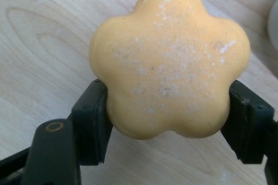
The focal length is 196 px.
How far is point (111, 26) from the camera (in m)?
0.071
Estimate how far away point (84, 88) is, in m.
0.127
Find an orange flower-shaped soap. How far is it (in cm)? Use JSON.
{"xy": [169, 62], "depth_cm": 7.1}
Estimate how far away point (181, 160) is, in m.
0.142
